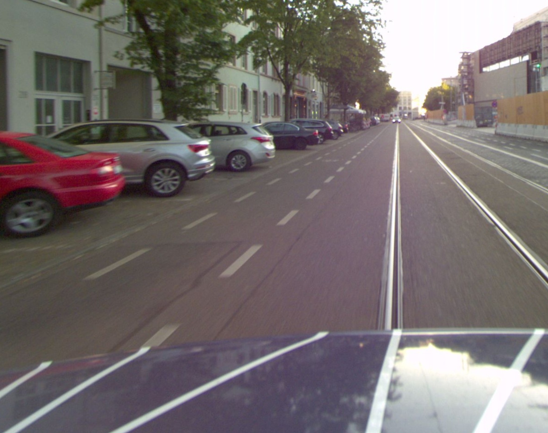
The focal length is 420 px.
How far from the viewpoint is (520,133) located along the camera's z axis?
2569 cm

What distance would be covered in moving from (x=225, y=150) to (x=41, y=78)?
7.80 meters

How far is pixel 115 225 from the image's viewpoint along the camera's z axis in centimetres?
823

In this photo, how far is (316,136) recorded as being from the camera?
67.7ft

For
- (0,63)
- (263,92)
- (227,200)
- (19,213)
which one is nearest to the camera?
(19,213)

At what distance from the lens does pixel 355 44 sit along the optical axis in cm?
2152

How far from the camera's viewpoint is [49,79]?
16548 millimetres

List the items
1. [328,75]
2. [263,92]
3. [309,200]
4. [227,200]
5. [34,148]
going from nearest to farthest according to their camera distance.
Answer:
[34,148] < [309,200] < [227,200] < [263,92] < [328,75]

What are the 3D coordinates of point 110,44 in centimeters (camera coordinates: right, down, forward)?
(-576, -635, 1674)

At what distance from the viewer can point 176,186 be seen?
961 centimetres

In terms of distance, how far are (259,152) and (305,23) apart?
9435mm

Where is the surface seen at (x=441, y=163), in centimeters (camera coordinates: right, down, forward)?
(566, -166, 1353)

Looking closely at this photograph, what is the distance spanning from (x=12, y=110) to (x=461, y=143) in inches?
772

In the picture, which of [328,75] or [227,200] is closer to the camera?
[227,200]

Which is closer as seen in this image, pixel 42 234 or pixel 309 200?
pixel 42 234

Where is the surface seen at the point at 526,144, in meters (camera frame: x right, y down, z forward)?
(13.77, -3.56, 20.29)

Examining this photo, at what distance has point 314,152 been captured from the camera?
2019cm

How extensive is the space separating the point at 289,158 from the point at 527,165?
957cm

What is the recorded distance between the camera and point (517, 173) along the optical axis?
10.6 m

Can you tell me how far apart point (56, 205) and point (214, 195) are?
12.8 ft

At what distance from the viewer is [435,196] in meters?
8.14

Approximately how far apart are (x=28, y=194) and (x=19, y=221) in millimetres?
375
